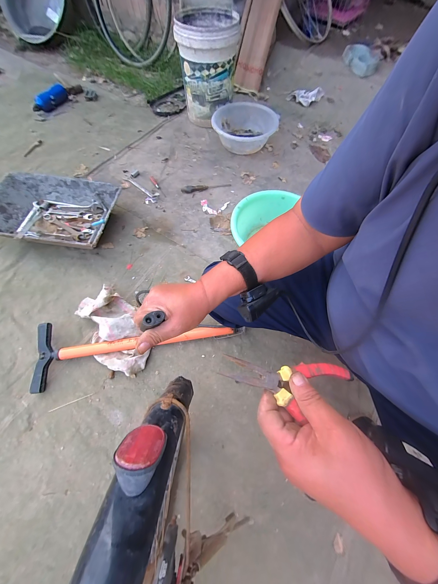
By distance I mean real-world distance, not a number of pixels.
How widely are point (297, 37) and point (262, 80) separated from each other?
34.0cm

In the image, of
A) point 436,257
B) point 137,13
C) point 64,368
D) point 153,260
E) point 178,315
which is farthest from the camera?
point 137,13

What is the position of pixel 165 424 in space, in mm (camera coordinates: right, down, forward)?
(-66, 162, 242)

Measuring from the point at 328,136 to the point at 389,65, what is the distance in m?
0.563

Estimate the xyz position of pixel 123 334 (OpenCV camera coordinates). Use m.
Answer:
(-0.295, 0.131, 0.615)

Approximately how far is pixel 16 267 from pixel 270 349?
968mm

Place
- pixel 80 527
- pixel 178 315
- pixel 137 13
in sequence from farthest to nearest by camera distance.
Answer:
pixel 137 13 > pixel 80 527 > pixel 178 315

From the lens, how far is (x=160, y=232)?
840mm

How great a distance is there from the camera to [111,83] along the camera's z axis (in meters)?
1.314

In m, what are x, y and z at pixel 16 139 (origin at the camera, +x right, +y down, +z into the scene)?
(-1.072, -0.807, 1.048)

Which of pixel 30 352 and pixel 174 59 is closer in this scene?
pixel 30 352

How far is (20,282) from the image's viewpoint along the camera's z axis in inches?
28.08

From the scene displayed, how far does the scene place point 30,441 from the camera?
51.8 cm

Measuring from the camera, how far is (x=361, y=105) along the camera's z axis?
43.71 inches

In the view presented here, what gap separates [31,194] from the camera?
2.757ft

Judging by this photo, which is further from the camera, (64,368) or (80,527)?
(64,368)

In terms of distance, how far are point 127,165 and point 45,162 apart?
391 mm

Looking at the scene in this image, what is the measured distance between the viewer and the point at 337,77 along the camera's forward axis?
1154 millimetres

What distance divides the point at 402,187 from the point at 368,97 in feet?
5.118

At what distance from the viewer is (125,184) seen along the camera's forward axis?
951 millimetres

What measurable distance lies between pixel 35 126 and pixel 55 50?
0.897m

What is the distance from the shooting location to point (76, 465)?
0.506m

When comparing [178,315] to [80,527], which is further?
[80,527]
